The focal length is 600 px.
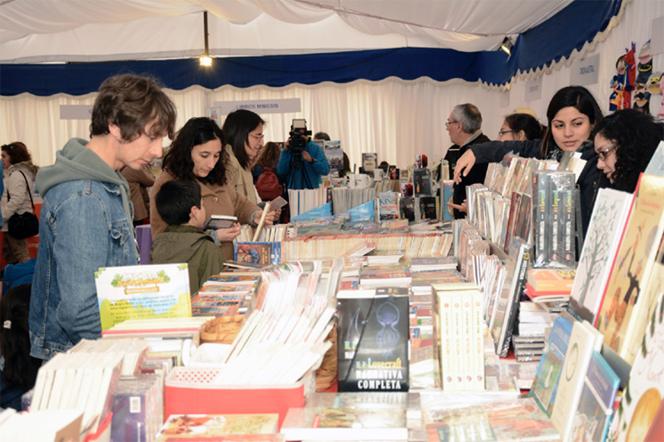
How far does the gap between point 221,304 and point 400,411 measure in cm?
113

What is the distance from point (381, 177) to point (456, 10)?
254 cm

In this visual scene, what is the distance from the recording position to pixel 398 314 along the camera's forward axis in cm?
161

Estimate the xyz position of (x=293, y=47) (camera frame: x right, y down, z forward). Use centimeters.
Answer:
(-76, -337, 1158)

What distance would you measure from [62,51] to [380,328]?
38.7ft

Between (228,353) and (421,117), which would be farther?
(421,117)

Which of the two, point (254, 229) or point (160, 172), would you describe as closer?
point (254, 229)

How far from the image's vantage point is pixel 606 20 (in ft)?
17.3

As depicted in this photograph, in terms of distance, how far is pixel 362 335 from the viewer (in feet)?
5.31

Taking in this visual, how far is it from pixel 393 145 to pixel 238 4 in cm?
536

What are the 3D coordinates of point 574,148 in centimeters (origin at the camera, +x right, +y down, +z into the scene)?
(130, -39, 320)

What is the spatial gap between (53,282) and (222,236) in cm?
149

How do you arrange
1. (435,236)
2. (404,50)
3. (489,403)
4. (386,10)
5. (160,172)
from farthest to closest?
(404,50) → (160,172) → (386,10) → (435,236) → (489,403)

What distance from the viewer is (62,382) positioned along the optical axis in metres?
1.28

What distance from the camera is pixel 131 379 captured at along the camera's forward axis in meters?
1.40

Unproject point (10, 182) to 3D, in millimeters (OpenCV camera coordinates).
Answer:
(-3646, -437, 6762)

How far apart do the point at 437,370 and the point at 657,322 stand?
67 centimetres

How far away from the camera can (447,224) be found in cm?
404

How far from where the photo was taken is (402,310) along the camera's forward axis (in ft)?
5.27

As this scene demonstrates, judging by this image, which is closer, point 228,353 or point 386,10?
point 228,353

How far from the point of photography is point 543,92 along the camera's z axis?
24.1ft

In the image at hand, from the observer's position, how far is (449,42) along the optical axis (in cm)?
988

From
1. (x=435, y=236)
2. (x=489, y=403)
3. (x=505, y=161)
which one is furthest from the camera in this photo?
(x=435, y=236)
